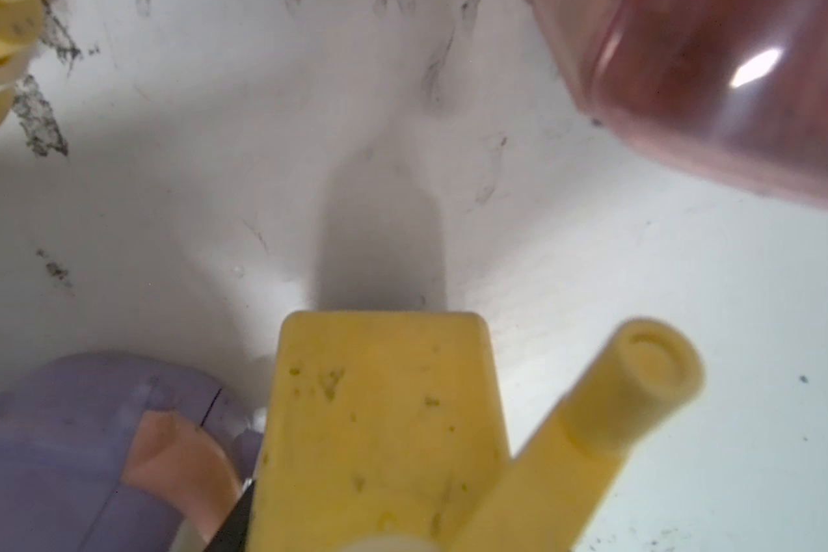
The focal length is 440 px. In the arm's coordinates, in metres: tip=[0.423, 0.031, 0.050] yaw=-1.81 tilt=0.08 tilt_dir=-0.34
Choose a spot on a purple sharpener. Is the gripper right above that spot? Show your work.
Purple sharpener: pixel (0, 507)
Going straight down, the gripper lands at: (387, 372)
Error right in the image ≈ -0.072 m
Error up in the image ≈ 0.011 m (measured in the arm's xy plane; from this camera angle, the point appears below the landing spot)
Image right, in the arm's axes = (cos(yaw), sin(yaw)) = (cos(-1.81), sin(-1.81)) = (-0.237, -0.972)
Image up, in the arm's axes = (-sin(yaw), cos(yaw)) = (0.972, -0.237)
Move = error right × image right + error up × image up = -0.072 × (-0.237, -0.972) + 0.011 × (0.972, -0.237) = (0.028, 0.067) m
Goal = tip + move = (0.423, 0.031) + (0.028, 0.067) = (0.451, 0.098) m
Length of the move = √(0.028² + 0.067²) = 0.073 m
Lined up (within 0.02 m)? 0.073 ≥ 0.02, so no
